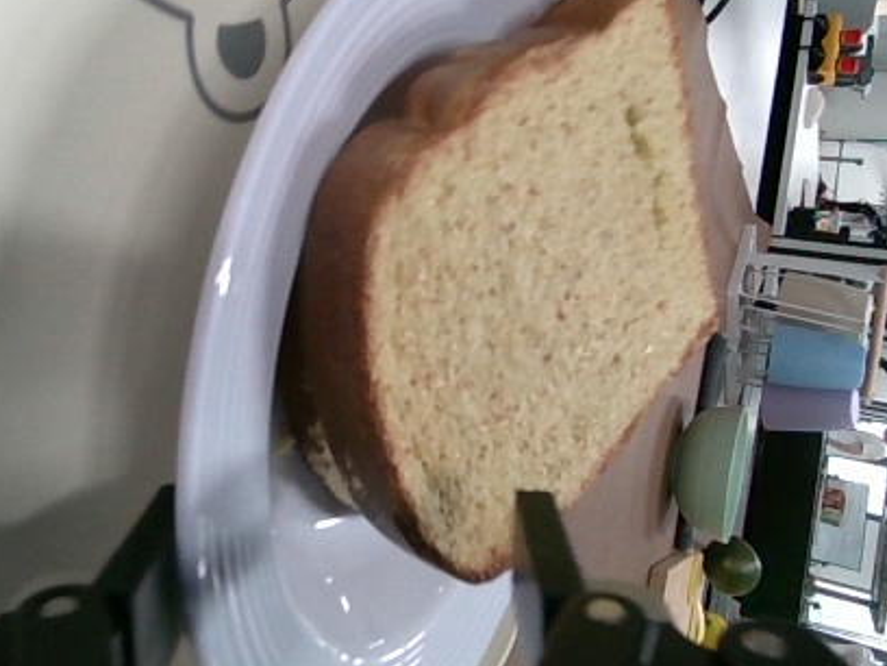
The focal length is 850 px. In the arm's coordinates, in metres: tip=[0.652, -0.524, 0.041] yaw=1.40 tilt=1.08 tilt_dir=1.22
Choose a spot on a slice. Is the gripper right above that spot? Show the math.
Slice: at (503, 297)
Where the gripper would land: (185, 503)
Gap right in the picture ~ 0.043 m
Gap up in the picture ~ 0.042 m
Picture right, in the arm's axes = (cos(yaw), sin(yaw)) = (cos(1.40), sin(1.40)) = (0.170, 0.985)
Picture up, in the arm's axes = (-sin(yaw), cos(yaw)) = (-0.985, 0.170)
Move = gap right * picture right + gap up * picture up = 0.043 * (0.170, 0.985) + 0.042 * (-0.985, 0.170) = (-0.034, 0.049) m
Goal = tip + move = (0.652, -0.524) + (-0.034, 0.049) = (0.618, -0.475) m
Distance to move = sqrt((-0.034)**2 + 0.049**2) = 0.060 m
Lined up (within 0.02 m)? 0.060 >= 0.02, so no
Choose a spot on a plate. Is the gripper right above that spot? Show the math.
Plate: at (340, 643)
Where the gripper would land: (185, 503)
Gap right in the picture ~ 0.014 m
Gap up in the picture ~ -0.036 m
Picture right, in the arm's axes = (cos(yaw), sin(yaw)) = (cos(1.40), sin(1.40)) = (0.170, 0.985)
Picture up, in the arm's axes = (-sin(yaw), cos(yaw)) = (-0.985, 0.170)
Move = gap right * picture right + gap up * picture up = 0.014 * (0.170, 0.985) + (-0.036) * (-0.985, 0.170) = (0.038, 0.008) m
Goal = tip + move = (0.652, -0.524) + (0.038, 0.008) = (0.690, -0.516) m
Distance to move = sqrt(0.038**2 + 0.008**2) = 0.039 m
Lined up (within 0.02 m)? 0.039 >= 0.02, so no
